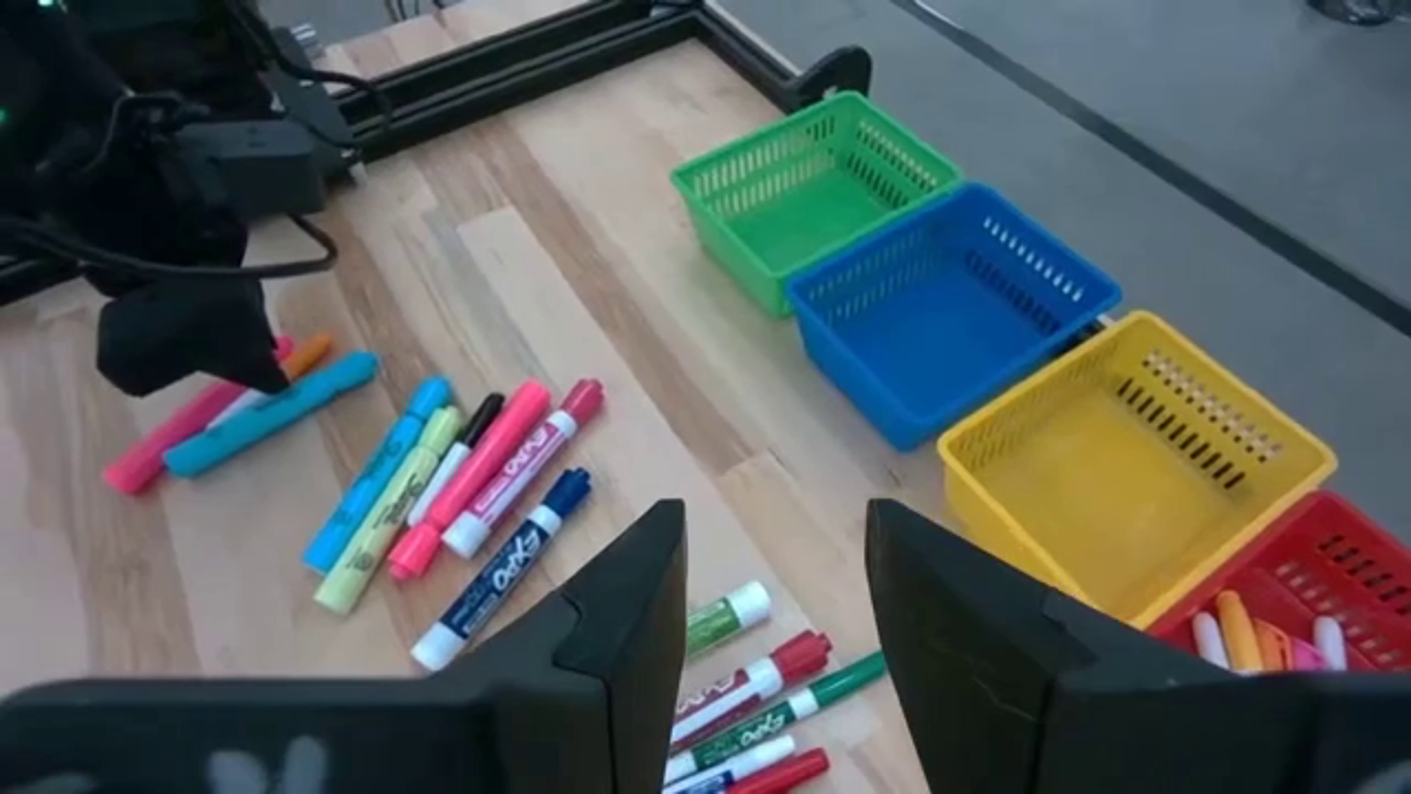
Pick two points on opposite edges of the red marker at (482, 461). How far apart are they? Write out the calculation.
True size ≈ 12.5 cm
Opposite edges: (396, 576), (540, 386)
Size in the image = √((540 − 396)² + (576 − 386)²) = 238 px
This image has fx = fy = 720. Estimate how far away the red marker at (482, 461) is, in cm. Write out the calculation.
Depth = focal length × true size ÷ size in the image = 720 × 12.5 ÷ 238 = 37.8 cm
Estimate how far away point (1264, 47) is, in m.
2.069
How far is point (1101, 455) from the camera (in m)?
0.392
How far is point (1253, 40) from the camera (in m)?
2.091
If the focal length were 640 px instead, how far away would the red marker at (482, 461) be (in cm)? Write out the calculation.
Depth = focal length × true size ÷ size in the image = 640 × 12.5 ÷ 238 = 33.6 cm
